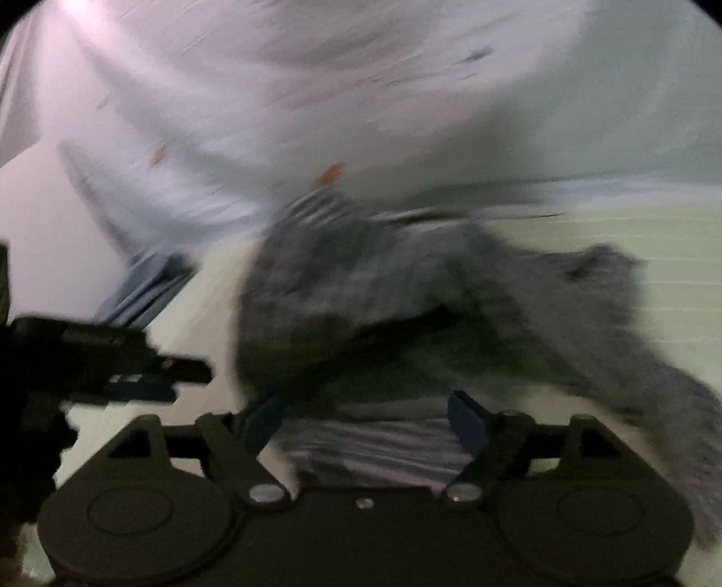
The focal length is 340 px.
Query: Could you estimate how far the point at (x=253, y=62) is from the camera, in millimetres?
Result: approximately 385 millimetres
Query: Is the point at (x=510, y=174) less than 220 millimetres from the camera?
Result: no
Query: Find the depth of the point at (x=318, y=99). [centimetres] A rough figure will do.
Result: approximately 41 centimetres
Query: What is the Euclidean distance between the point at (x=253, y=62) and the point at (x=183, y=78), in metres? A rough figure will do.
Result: approximately 0.16 metres
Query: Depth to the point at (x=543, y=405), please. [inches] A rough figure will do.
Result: approximately 9 inches
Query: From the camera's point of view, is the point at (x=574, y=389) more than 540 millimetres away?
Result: no
